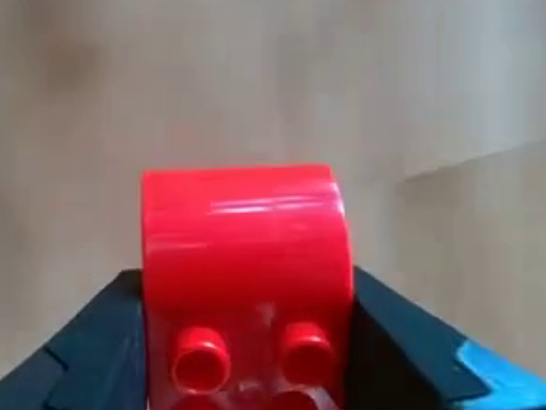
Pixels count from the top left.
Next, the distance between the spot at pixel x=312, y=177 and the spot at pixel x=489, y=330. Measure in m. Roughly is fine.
Just about 0.10 m.
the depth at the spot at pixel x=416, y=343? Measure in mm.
Estimated at 79 mm.
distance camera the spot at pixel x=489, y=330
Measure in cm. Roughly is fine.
It's roughly 18 cm from the lens.
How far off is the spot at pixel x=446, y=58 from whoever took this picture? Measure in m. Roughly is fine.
Depth: 0.15 m.
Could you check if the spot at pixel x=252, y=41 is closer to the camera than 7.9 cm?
no
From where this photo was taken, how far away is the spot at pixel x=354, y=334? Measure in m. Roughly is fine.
The camera is 0.09 m from the spot at pixel x=354, y=334.
